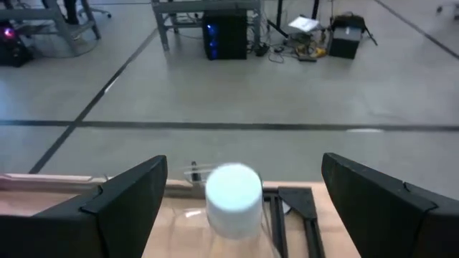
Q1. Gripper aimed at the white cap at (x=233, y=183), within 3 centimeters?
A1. yep

